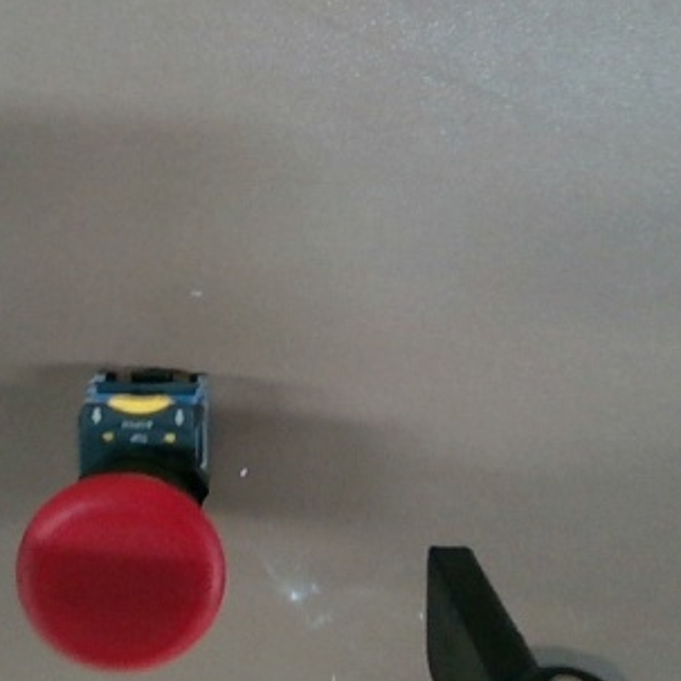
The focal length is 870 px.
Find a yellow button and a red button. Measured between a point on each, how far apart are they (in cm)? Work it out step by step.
Yellow button: at (129, 401), depth ≈ 19.6 cm
Red button: at (120, 556), depth ≈ 15.9 cm
Offset in the image plane ≈ 2.2 cm
Depth offset = 19.6 - 15.9 = 3.7 cm
Total distance = √(offset in the image plane² + depth offset²) = √(2.2² + 3.7²) = 4.3 cm
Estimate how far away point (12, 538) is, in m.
0.237
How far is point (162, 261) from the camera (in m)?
0.225
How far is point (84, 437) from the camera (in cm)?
19.5
